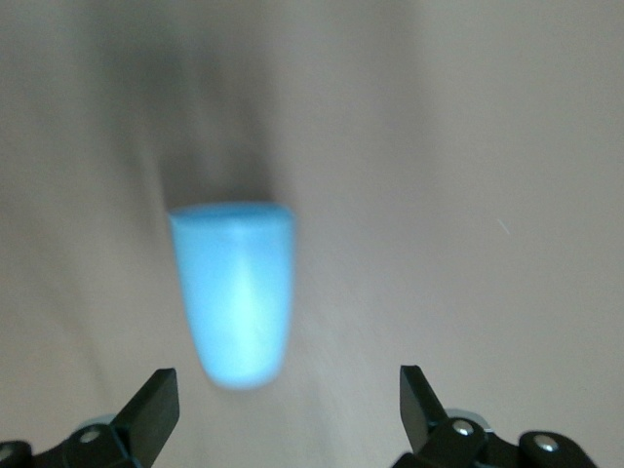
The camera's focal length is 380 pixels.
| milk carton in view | no |
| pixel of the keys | not found |
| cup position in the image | (x=235, y=297) |
